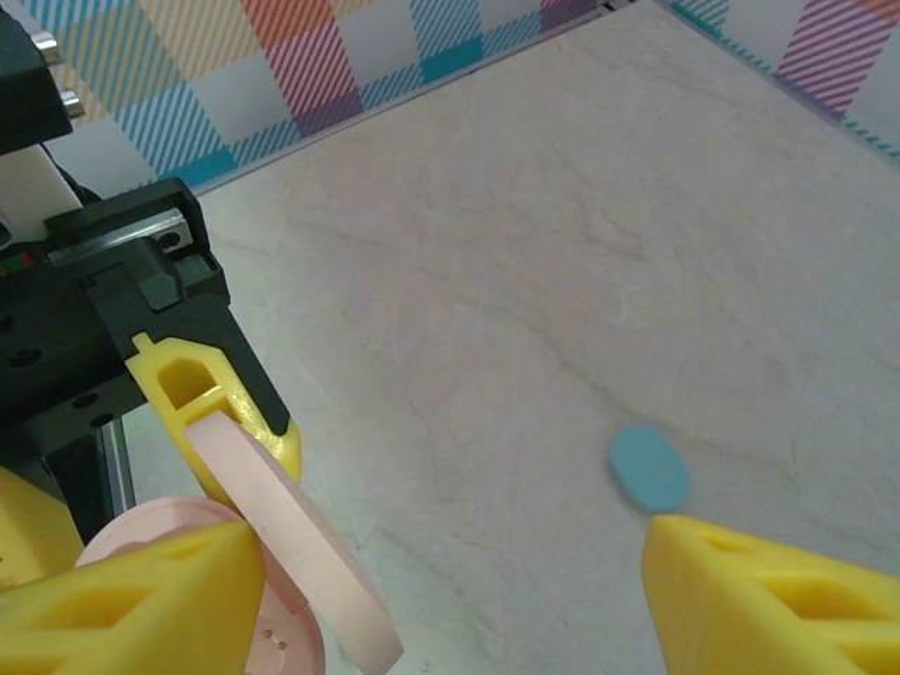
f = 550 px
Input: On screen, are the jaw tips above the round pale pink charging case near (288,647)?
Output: Yes.
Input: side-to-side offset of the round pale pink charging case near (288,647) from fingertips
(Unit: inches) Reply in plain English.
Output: The lateral move that lines the hand up with the round pale pink charging case near (288,647) is 1.3 in left.
